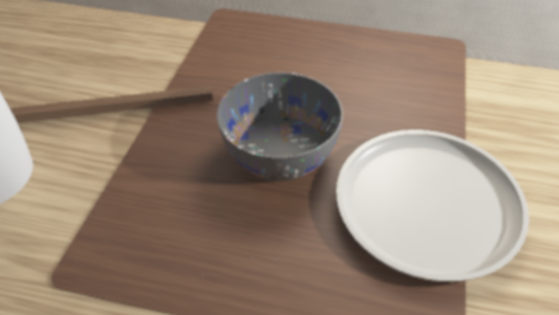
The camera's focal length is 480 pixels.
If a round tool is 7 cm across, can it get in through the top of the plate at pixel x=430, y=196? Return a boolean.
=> True
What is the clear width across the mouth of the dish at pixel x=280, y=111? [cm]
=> 11 cm.
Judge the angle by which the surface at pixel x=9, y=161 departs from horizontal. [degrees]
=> 85°.
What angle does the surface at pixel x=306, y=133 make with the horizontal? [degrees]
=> 1°.
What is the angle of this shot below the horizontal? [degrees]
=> 47°.
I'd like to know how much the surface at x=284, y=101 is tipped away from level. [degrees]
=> 69°.
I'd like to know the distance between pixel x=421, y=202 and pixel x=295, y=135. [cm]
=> 14 cm.
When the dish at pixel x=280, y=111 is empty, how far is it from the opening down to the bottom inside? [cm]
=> 5 cm.
